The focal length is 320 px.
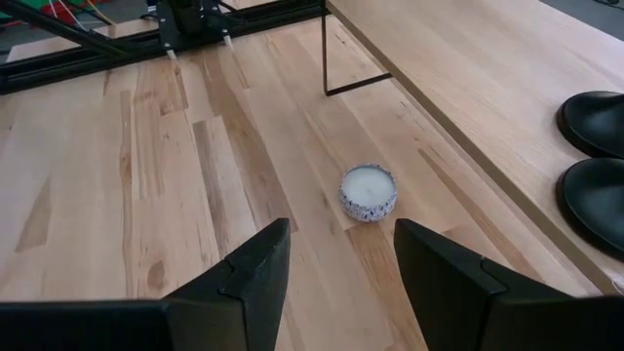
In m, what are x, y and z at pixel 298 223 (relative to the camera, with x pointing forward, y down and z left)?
(0.354, 0.054, 0.021)

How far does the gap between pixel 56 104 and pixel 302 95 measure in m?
0.41

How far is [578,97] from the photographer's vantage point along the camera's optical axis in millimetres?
224

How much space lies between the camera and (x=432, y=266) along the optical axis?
0.260 feet

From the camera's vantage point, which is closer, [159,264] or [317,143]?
[159,264]

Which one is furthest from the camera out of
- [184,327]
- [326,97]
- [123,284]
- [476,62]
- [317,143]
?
[326,97]

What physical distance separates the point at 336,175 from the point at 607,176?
25.6 centimetres

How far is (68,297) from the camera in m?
0.32

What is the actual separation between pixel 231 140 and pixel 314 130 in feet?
0.38

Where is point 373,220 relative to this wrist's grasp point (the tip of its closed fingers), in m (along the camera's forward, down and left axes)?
(0.240, 0.031, -0.051)

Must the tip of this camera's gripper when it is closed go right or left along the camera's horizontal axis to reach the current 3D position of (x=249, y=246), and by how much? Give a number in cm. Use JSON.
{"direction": "left", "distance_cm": 2.8}

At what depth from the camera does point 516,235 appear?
32.9cm

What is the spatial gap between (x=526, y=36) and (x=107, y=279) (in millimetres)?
478

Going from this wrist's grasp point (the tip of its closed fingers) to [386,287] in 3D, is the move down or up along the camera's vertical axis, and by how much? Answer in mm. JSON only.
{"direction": "down", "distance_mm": 89}

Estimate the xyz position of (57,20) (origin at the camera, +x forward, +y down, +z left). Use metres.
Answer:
(0.504, -0.249, 0.421)

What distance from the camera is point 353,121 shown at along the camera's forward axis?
451 millimetres

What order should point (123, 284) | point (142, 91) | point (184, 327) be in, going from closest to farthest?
point (184, 327) < point (123, 284) < point (142, 91)

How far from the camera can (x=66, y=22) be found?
51.7 cm

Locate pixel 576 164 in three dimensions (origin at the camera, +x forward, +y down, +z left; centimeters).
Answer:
(19.1, -0.7, -15.8)

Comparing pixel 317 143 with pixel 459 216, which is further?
pixel 317 143

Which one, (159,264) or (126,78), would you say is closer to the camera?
(159,264)

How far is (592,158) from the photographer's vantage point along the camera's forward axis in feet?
0.64

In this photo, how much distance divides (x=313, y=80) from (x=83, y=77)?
1.384ft

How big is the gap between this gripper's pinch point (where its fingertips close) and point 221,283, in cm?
5.5

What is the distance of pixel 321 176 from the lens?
39.2 cm

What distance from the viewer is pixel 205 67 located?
0.56m

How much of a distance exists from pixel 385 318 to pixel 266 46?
1.666 ft
